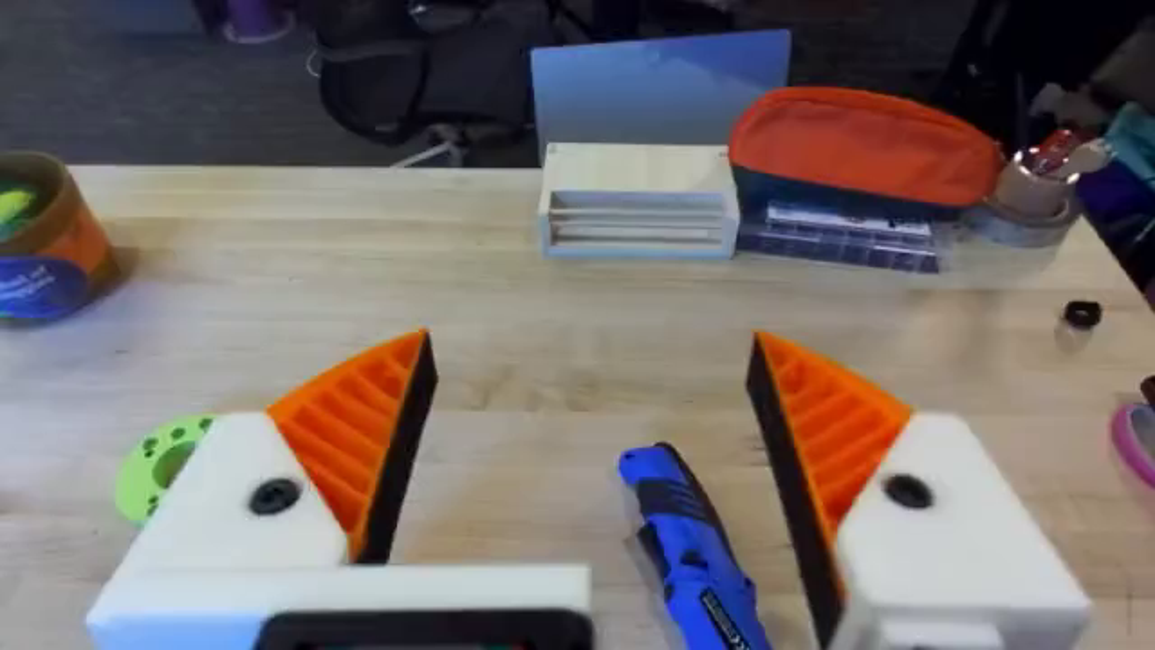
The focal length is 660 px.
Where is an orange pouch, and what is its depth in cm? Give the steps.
Position in the image: (856, 152)
Endpoints: (729, 148), (1000, 156)
Span in the image = sqrt((1000 - 729)^2 + (156 - 148)^2) = 271 px
Real span ≈ 23.2 cm
Distance = focal length * real span / span in the image = 660 * 23.2 / 271 = 56.5 cm
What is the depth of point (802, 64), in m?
2.596
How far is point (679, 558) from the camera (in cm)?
41.1
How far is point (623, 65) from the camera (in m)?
1.516
